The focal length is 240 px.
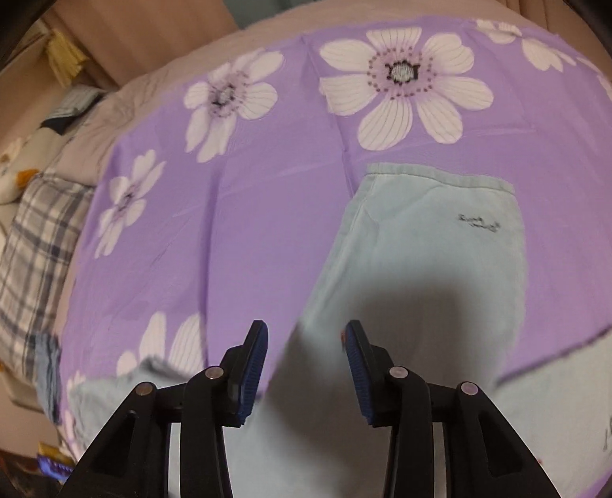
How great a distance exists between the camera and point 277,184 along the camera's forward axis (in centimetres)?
25.0

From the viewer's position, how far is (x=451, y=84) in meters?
0.21

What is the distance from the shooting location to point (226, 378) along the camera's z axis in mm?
74

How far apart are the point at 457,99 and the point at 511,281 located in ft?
0.73

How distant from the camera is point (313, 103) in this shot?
0.27m

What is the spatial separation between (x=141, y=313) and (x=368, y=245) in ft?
0.91

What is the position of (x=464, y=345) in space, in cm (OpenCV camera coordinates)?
(10.4, 6.2, 12.6)

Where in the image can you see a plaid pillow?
[36,239]

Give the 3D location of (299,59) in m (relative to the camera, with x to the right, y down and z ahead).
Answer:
(-0.011, -0.288, 0.288)

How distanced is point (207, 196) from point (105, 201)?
15.78 inches

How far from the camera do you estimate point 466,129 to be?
7.81 inches

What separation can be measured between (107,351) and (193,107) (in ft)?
1.48

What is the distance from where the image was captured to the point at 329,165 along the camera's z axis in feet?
0.77

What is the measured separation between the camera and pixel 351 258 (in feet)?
0.60

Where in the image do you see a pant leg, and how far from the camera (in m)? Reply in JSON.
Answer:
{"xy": [440, 247], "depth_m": 0.163}

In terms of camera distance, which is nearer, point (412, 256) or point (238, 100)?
point (412, 256)

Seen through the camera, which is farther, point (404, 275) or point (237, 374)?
point (404, 275)

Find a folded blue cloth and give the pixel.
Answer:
[46, 369]

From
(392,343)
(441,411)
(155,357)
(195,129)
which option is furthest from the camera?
(195,129)

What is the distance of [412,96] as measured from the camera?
0.759ft
